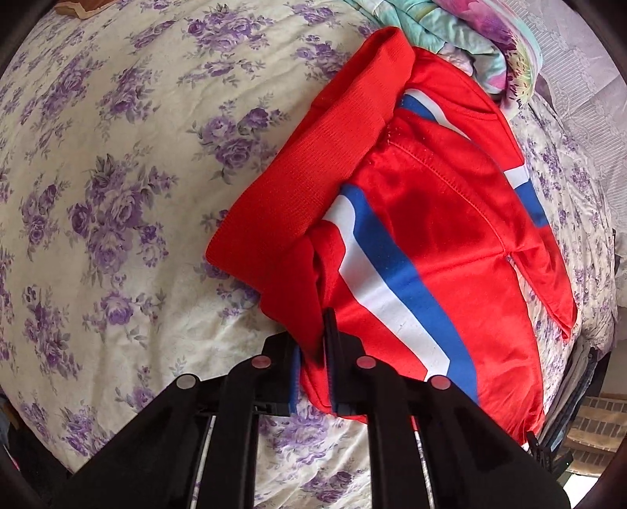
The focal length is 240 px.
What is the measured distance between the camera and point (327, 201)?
12.2 cm

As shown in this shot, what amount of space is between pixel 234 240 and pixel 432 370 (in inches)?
5.56

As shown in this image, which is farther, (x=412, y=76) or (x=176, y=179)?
(x=412, y=76)

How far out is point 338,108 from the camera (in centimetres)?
12.0

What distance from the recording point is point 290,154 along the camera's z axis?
11.6 cm

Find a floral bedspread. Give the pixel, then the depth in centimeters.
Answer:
(117,176), 9.8 centimeters

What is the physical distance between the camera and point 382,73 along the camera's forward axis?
0.424ft

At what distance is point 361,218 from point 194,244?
88 mm

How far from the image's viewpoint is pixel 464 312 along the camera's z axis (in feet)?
0.478

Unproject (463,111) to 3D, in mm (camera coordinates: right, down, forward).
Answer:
(136, -131, 154)

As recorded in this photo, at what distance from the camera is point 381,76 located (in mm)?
129

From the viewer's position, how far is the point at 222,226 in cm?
11.0

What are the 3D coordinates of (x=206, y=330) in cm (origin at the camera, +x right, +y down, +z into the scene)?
(-5.3, 3.7, 11.0)

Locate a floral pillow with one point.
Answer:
(470,43)

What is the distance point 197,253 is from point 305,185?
64mm

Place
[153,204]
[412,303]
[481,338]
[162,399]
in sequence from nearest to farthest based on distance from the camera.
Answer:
[162,399], [153,204], [412,303], [481,338]

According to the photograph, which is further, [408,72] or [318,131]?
[408,72]

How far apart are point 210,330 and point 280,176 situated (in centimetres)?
8.5

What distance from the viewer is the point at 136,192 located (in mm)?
102
